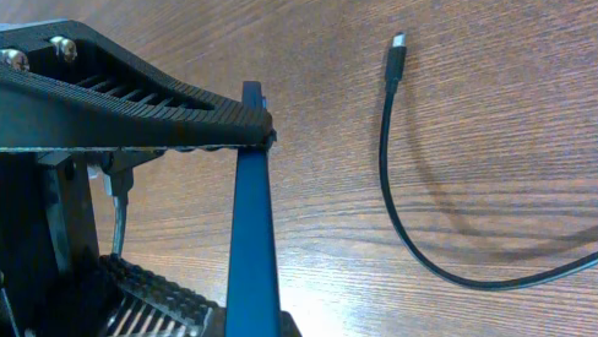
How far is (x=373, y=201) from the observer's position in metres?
0.256

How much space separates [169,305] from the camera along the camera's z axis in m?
0.144

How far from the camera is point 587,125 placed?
190 millimetres

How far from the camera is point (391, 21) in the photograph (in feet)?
0.785

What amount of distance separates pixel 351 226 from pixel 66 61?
0.662 ft

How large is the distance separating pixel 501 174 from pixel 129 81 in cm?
18.3

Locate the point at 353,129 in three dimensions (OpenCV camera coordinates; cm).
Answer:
(3.4, -2.5, 26.0)

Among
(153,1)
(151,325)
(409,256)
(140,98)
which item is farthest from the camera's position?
(153,1)

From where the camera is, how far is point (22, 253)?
12.1 cm

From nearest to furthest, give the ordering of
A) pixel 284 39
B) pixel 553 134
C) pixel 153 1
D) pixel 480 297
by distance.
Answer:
pixel 553 134
pixel 480 297
pixel 284 39
pixel 153 1

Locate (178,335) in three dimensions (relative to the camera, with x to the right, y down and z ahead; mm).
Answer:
(-42, 58, 133)

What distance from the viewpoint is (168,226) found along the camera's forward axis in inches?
15.64

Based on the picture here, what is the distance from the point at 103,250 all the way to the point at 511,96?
1.578 ft

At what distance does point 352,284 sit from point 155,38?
0.293 meters

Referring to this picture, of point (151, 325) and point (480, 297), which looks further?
point (480, 297)

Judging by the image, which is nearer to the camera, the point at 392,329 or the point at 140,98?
the point at 140,98

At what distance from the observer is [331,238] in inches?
10.91

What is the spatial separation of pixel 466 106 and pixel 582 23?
0.185 feet

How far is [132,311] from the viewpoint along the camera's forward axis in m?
0.142

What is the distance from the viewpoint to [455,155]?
0.224m

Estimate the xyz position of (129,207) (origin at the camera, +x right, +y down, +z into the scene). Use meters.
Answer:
(-0.196, 0.045, 0.442)

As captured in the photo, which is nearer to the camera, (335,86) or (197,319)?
(197,319)
